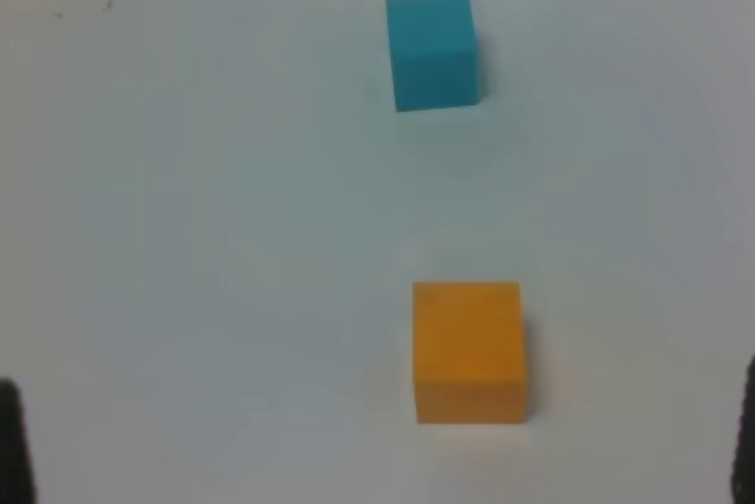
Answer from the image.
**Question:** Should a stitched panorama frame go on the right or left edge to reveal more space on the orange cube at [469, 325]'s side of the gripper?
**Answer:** right

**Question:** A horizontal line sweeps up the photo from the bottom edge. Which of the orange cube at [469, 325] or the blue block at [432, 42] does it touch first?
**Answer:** the orange cube

